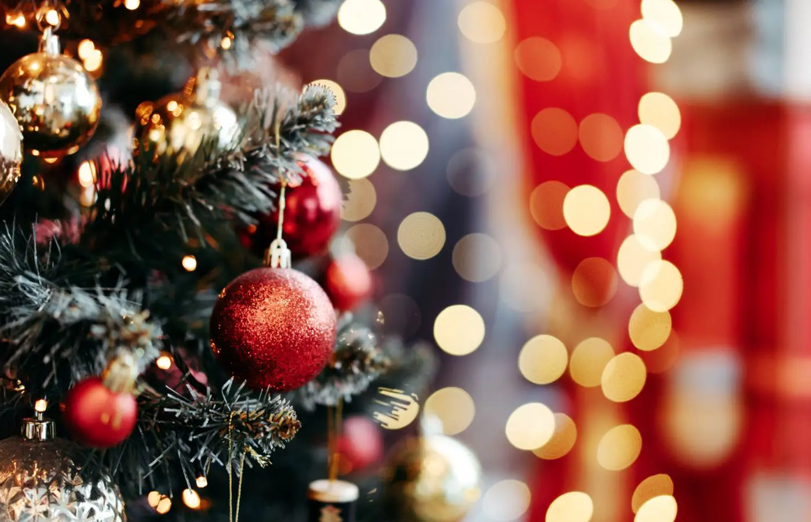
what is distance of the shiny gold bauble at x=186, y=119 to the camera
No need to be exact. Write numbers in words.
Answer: Fifty-nine centimetres
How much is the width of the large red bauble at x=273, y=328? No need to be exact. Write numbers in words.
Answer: Six centimetres
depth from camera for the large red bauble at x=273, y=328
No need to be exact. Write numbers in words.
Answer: Fifty-three centimetres
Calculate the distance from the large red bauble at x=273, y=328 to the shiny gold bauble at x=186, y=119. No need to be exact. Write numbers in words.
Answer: Fifteen centimetres
